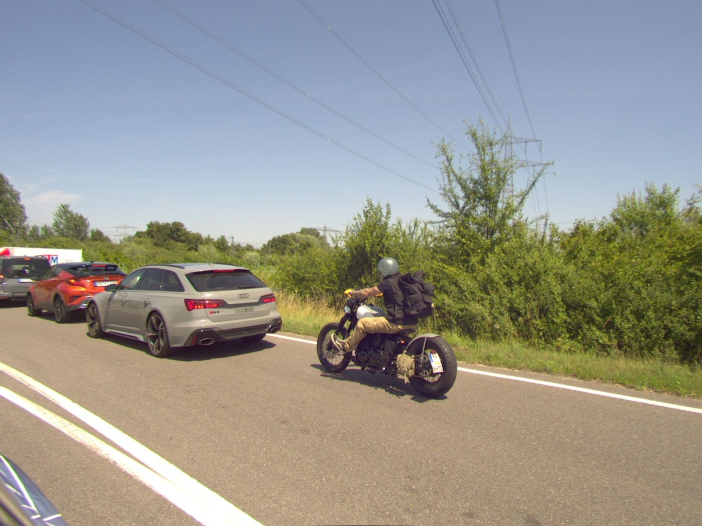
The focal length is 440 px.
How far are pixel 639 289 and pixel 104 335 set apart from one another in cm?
986

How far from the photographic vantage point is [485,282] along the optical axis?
8.84 m

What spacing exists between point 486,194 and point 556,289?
2928 mm

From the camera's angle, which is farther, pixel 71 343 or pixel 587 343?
pixel 71 343

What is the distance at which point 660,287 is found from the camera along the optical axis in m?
6.92

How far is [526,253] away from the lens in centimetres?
852

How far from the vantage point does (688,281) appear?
6.60 meters

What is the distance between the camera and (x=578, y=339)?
731 cm

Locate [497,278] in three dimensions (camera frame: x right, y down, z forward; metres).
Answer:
(2.90, 0.31, 8.55)

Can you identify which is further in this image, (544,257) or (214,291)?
(544,257)

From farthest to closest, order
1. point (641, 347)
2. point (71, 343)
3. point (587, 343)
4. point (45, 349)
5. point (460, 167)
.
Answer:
point (460, 167) > point (71, 343) > point (45, 349) > point (587, 343) > point (641, 347)

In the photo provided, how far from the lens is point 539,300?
312 inches

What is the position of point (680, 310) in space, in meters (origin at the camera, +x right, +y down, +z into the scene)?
(4.97, 0.69, 6.45)

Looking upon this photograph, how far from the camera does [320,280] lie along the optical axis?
21354 mm

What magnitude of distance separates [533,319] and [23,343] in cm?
972

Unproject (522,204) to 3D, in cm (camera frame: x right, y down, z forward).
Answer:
(389, -128, 980)

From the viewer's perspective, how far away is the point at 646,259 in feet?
23.4

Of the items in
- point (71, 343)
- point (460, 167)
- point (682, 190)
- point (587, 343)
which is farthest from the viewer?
point (682, 190)

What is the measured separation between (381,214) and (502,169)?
10821 millimetres

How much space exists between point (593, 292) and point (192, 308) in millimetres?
6489

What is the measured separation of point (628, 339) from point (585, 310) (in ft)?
2.43

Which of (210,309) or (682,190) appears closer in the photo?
(210,309)

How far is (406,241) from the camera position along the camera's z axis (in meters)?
17.7
